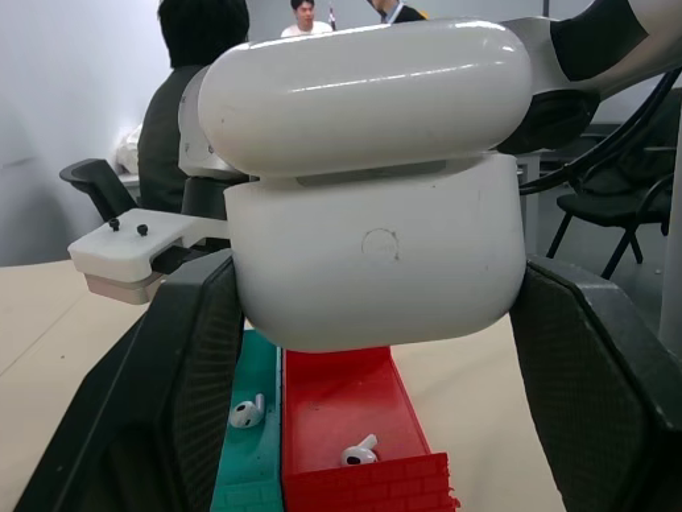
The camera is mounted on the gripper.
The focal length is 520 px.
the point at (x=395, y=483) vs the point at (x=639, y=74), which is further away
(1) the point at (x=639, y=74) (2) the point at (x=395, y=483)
1

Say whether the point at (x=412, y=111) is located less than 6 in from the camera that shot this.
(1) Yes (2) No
1

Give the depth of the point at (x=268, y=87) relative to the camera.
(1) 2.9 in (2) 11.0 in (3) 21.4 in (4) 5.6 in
1

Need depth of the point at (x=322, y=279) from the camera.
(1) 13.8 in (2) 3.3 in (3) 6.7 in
2

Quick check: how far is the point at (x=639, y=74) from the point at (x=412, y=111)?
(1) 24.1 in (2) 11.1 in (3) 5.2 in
2

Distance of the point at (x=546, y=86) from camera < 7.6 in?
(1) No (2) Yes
1

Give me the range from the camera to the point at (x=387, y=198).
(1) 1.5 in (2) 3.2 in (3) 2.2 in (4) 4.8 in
2

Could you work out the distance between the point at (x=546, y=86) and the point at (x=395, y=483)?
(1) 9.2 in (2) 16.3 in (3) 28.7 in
1

